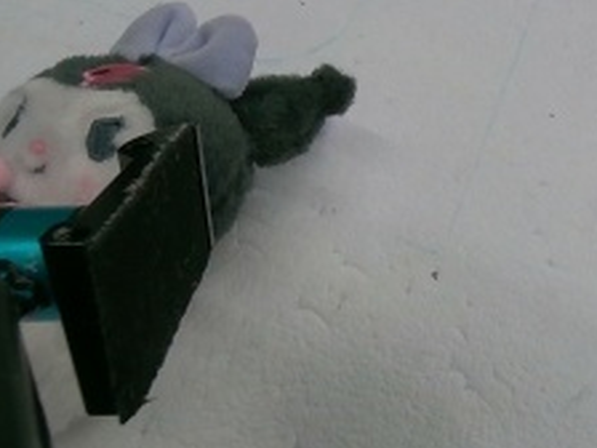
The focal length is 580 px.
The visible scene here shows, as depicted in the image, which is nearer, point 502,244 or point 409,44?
point 502,244

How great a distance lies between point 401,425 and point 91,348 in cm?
9.8

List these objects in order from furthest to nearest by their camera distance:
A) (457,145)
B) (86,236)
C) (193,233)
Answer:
(457,145) → (193,233) → (86,236)

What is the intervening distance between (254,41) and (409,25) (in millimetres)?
104

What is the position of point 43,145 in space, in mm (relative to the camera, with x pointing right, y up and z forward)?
(-57, 18, 139)

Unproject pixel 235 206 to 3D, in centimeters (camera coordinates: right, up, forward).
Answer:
(-1.6, 0.5, 15.5)

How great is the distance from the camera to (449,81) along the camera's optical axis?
0.725 ft

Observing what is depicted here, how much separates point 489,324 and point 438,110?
86 millimetres

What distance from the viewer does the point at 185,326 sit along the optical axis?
0.545 ft

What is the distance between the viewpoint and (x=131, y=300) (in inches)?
3.16

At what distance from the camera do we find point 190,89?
148 mm

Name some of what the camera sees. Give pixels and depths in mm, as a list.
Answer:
- lilac bow (190, 41): 165 mm

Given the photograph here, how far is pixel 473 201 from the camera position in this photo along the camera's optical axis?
0.189m

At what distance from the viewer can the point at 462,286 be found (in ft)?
0.562

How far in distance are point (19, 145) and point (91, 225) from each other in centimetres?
8.0

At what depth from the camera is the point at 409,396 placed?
0.505ft

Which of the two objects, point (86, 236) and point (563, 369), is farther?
point (563, 369)

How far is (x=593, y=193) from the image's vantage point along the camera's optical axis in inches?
7.49
